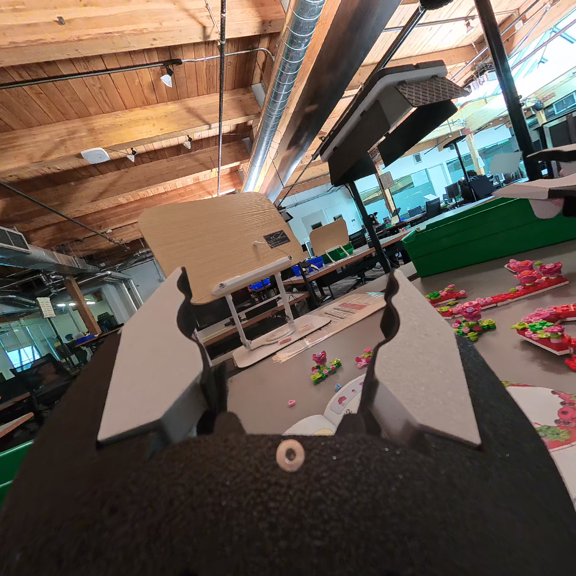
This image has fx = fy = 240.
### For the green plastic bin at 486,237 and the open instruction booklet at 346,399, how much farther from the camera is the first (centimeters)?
24.2

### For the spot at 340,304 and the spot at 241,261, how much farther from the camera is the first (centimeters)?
10.7

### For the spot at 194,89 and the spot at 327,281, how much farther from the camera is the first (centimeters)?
110.1

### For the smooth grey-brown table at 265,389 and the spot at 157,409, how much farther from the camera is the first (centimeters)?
29.3

